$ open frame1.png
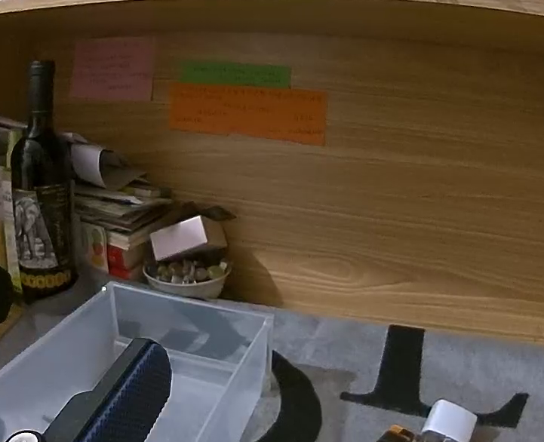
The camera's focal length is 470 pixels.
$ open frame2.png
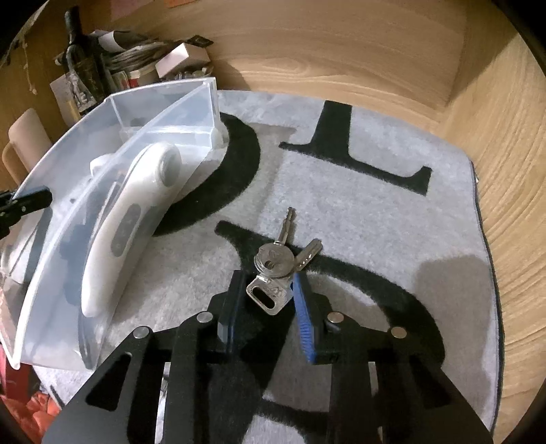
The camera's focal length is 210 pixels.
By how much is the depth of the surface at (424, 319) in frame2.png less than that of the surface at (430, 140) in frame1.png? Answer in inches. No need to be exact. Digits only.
16
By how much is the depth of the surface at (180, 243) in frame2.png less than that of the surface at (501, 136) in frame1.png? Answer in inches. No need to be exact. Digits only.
13
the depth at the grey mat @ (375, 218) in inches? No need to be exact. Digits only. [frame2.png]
6
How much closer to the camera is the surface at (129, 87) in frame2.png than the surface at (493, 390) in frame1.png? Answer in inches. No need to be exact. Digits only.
5
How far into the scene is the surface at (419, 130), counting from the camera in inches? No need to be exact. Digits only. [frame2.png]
8
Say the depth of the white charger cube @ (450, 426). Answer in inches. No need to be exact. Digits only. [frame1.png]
12
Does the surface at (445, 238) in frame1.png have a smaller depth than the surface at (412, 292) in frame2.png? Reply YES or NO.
NO
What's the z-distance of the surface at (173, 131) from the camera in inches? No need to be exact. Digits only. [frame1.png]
24
